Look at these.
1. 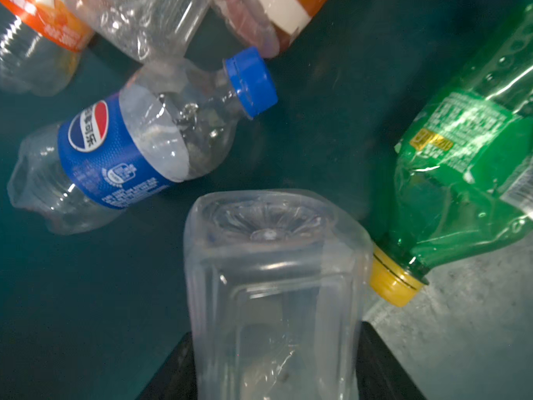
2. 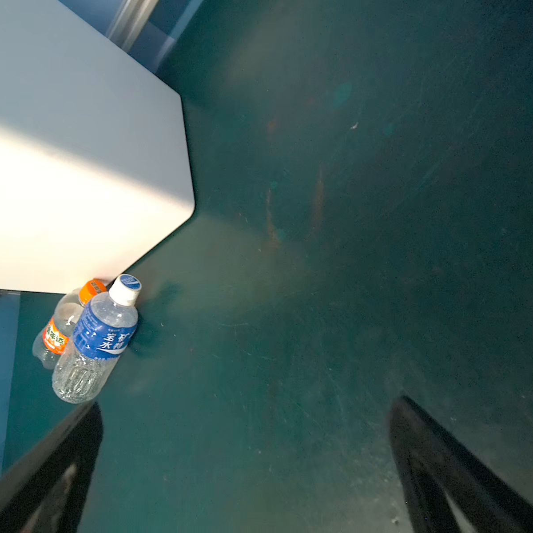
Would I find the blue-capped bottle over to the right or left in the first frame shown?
Left
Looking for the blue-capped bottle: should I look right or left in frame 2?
Left
